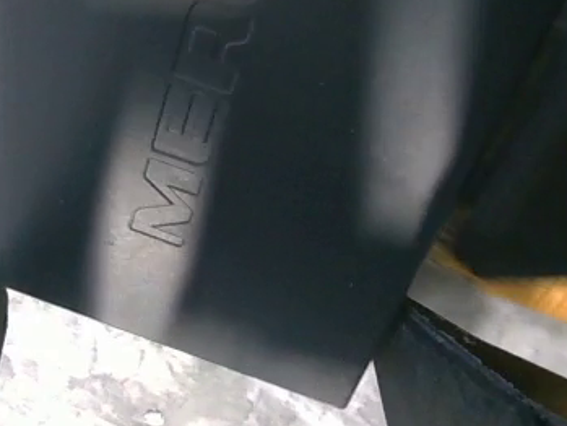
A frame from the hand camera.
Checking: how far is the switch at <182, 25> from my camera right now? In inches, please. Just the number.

4.2

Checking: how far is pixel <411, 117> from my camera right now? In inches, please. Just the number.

4.3

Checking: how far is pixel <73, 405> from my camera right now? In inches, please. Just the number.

7.0

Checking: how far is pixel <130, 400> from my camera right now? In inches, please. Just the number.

6.9

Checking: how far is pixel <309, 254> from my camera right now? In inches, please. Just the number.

4.9

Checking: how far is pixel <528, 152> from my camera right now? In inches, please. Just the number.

4.0

